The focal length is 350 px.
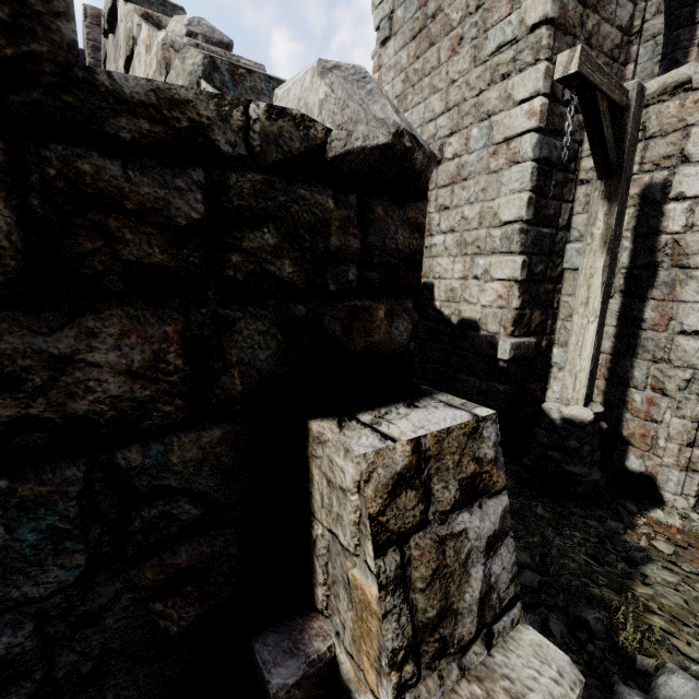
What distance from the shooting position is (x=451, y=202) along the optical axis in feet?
20.6

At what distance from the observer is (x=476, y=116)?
566 cm

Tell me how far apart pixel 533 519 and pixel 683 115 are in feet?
17.1

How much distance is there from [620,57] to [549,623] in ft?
24.7

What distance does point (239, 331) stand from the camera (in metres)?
1.35

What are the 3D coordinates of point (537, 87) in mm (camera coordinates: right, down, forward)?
(2525, -3505, 4684)

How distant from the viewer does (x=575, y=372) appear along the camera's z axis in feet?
14.3

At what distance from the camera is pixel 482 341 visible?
5832 millimetres

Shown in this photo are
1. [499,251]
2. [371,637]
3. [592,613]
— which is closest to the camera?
[371,637]

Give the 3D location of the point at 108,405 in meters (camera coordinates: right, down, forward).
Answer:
(-0.79, 0.18, 1.15)

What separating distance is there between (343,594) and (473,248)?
5.67 metres

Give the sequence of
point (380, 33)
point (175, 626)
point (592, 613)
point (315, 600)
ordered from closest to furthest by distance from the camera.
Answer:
point (175, 626)
point (315, 600)
point (592, 613)
point (380, 33)

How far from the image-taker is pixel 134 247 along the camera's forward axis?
111 centimetres

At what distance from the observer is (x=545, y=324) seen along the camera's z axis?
18.9 ft

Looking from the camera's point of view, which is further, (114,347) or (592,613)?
(592,613)

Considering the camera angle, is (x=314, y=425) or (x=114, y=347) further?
(x=314, y=425)

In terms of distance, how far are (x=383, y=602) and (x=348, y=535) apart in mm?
240

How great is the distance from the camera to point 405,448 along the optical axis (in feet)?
4.35

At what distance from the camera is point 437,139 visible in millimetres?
6477

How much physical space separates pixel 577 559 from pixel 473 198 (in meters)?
5.17

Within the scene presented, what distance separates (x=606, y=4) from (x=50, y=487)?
26.4 ft

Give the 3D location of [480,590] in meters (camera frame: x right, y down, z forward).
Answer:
(0.55, 1.02, 1.47)

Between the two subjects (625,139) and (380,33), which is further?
(380,33)
